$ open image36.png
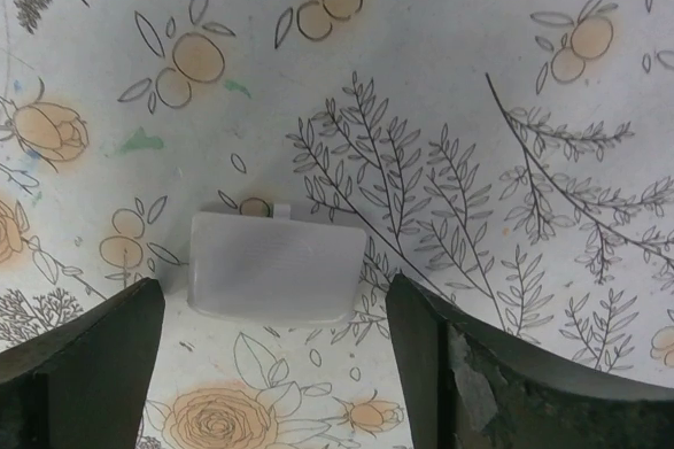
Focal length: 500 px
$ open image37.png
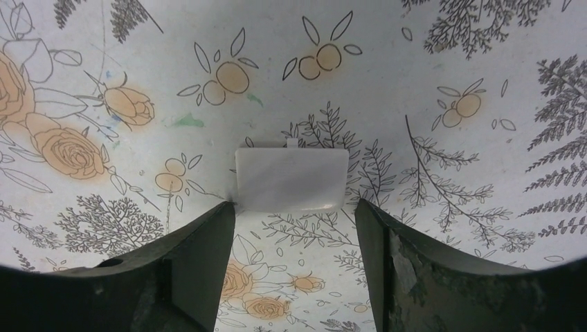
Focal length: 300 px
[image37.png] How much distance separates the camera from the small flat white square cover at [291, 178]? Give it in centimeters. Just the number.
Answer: 13.7
